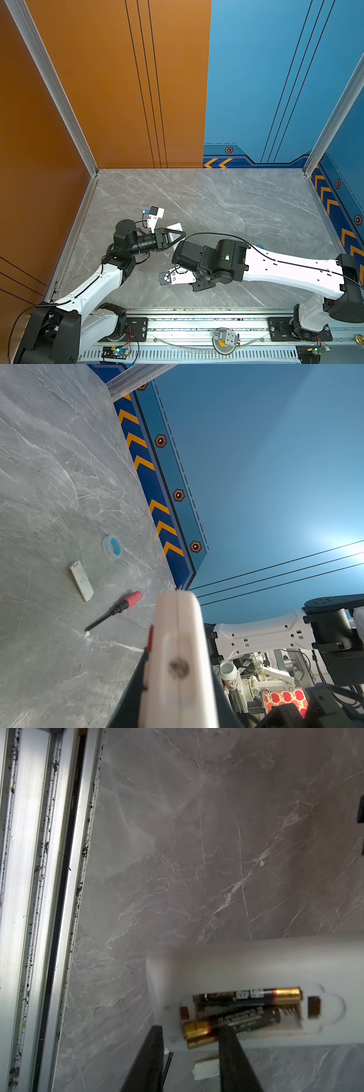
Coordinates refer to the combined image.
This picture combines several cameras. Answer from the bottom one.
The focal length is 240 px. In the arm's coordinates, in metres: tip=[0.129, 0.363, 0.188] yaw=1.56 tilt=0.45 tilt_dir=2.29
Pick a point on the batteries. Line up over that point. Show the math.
Batteries: pixel (252, 994)
Spot straight below the gripper: (186, 1026)
Gap right in the picture ≈ 0.027 m
Gap up in the picture ≈ 0.013 m
Picture right, in the arm's axes = (cos(yaw), sin(yaw)) = (cos(1.56), sin(1.56)) = (0.011, 1.000)
Picture up, in the arm's axes = (-sin(yaw), cos(yaw)) = (-1.000, 0.011)
Move = gap right * picture right + gap up * picture up = 0.027 * (0.011, 1.000) + 0.013 * (-1.000, 0.011) = (-0.013, 0.027) m
New position = tip + move = (0.129, 0.363) + (-0.013, 0.027) = (0.116, 0.390) m
Length of the move = sqrt((-0.013)^2 + 0.027^2) = 0.030 m
Lined up before moving (within 0.02 m)? 0.030 >= 0.02, so no
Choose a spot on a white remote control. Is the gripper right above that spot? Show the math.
White remote control: pixel (340, 969)
Spot straight below the gripper: (186, 1026)
Gap right in the picture ≈ 0.056 m
Gap up in the picture ≈ 0.026 m
Picture right, in the arm's axes = (cos(yaw), sin(yaw)) = (cos(1.56), sin(1.56)) = (0.011, 1.000)
Picture up, in the arm's axes = (-sin(yaw), cos(yaw)) = (-1.000, 0.011)
Move = gap right * picture right + gap up * picture up = 0.056 * (0.011, 1.000) + 0.026 * (-1.000, 0.011) = (-0.025, 0.056) m
New position = tip + move = (0.129, 0.363) + (-0.025, 0.056) = (0.104, 0.419) m
Length of the move = sqrt((-0.025)^2 + 0.056^2) = 0.061 m
Lined up (within 0.02 m)? 0.061 >= 0.02, so no
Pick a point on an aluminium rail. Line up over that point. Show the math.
Aluminium rail: pixel (13, 883)
Spot straight below the gripper: (186, 1026)
Gap right in the picture ≈ -0.108 m
Gap up in the picture ≈ 0.047 m
Picture right, in the arm's axes = (cos(yaw), sin(yaw)) = (cos(1.56), sin(1.56)) = (0.011, 1.000)
Picture up, in the arm's axes = (-sin(yaw), cos(yaw)) = (-1.000, 0.011)
Move = gap right * picture right + gap up * picture up = -0.108 * (0.011, 1.000) + 0.047 * (-1.000, 0.011) = (-0.048, -0.107) m
New position = tip + move = (0.129, 0.363) + (-0.048, -0.107) = (0.081, 0.256) m
Length of the move = sqrt((-0.048)^2 + (-0.107)^2) = 0.117 m
Lined up before moving (within 0.02 m)? 0.117 >= 0.02, so no
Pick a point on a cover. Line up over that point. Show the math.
Cover: pixel (205, 1069)
Spot straight below the gripper: (186, 1026)
Gap right in the picture ≈ 0.081 m
Gap up in the picture ≈ -0.191 m
Picture right, in the arm's axes = (cos(yaw), sin(yaw)) = (cos(1.56), sin(1.56)) = (0.011, 1.000)
Picture up, in the arm's axes = (-sin(yaw), cos(yaw)) = (-1.000, 0.011)
Move = gap right * picture right + gap up * picture up = 0.081 * (0.011, 1.000) + (-0.191) * (-1.000, 0.011) = (0.192, 0.079) m
New position = tip + move = (0.129, 0.363) + (0.192, 0.079) = (0.321, 0.442) m
Length of the move = sqrt(0.192^2 + 0.079^2) = 0.208 m
Lined up before moving (within 0.02 m)? 0.208 >= 0.02, so no
